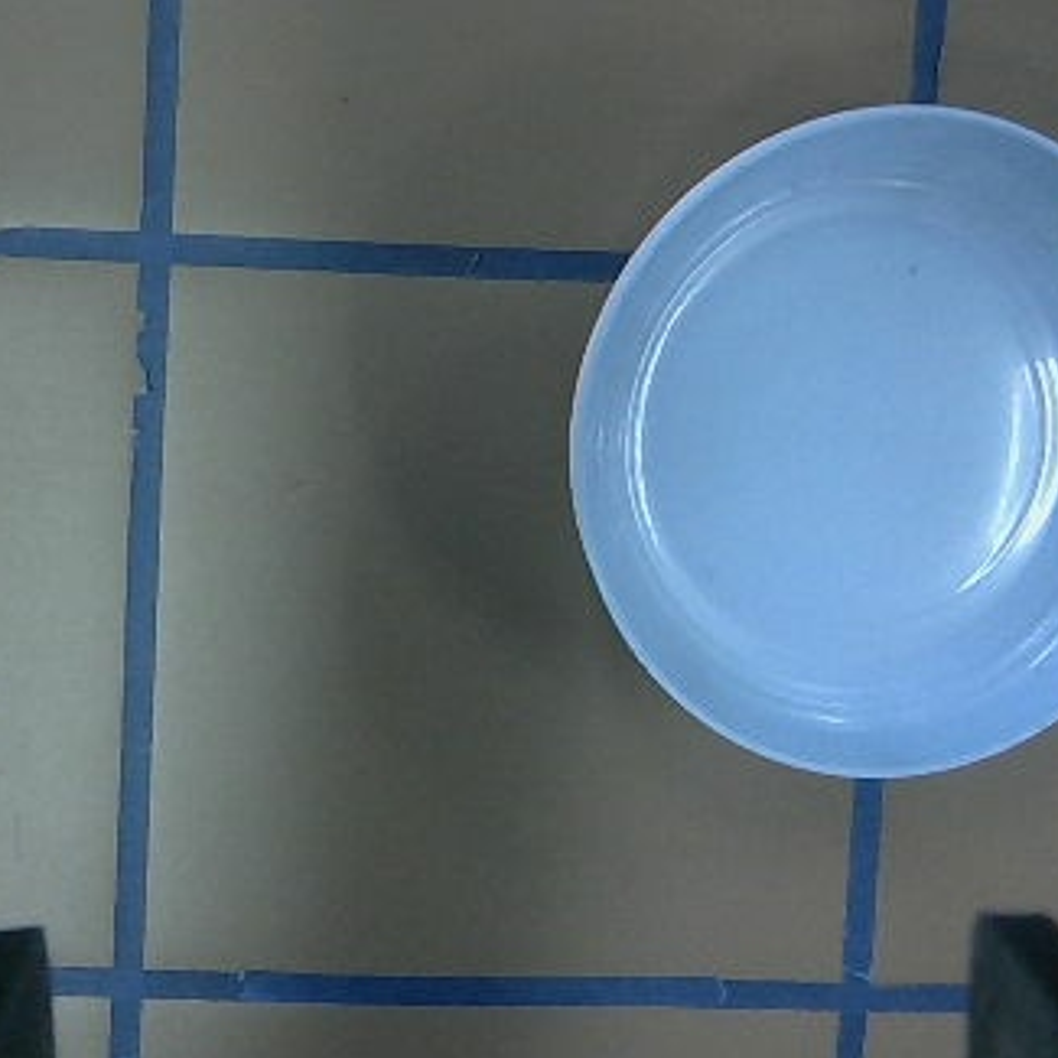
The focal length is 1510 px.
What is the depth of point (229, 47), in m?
0.47
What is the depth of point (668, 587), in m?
0.48
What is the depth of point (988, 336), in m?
0.48
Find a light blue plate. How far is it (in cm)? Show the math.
Location: (890, 434)
Edge pixels: (891, 109), (891, 776)
Span in the image = 776 − 109 = 667 px
Actual span ≈ 20.6 cm
Distance from the camera = focal length × actual span / span in the image = 1510 × 20.6 / 667 = 46.6 cm
